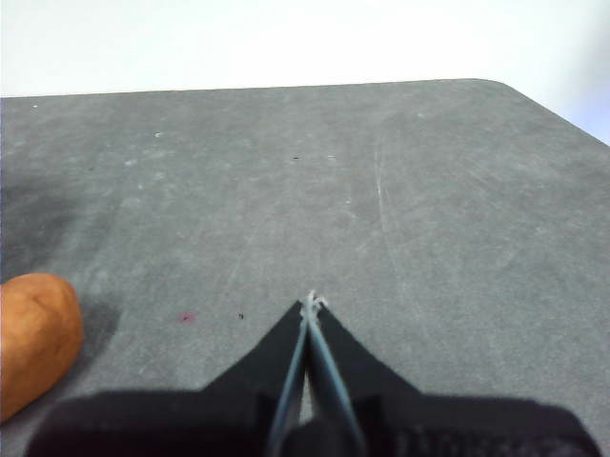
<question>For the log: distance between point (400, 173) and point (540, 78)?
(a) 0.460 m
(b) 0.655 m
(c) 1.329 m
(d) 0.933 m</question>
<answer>a</answer>
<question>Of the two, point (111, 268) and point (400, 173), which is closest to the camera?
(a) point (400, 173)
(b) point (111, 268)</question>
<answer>b</answer>
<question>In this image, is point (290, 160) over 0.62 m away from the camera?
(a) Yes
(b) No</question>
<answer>b</answer>
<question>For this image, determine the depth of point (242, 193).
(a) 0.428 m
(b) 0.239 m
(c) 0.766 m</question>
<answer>a</answer>
